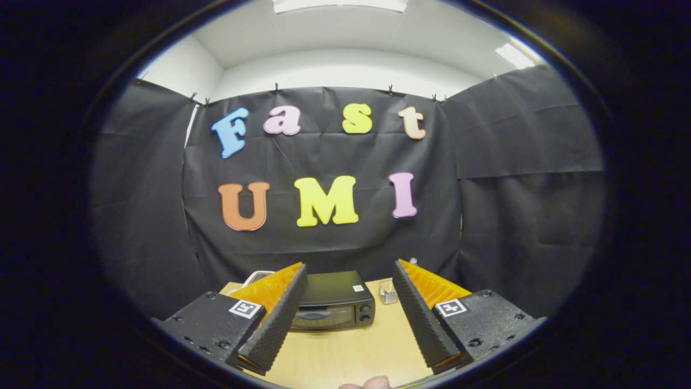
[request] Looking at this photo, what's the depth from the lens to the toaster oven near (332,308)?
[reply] 42.9 centimeters
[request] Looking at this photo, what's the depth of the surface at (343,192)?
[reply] 104.4 centimeters
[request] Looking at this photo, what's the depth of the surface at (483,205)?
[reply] 90.1 centimeters
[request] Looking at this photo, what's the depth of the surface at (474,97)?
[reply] 80.1 centimeters
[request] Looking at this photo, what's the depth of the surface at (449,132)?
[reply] 116.0 centimeters
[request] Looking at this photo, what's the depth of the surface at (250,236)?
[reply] 89.2 centimeters
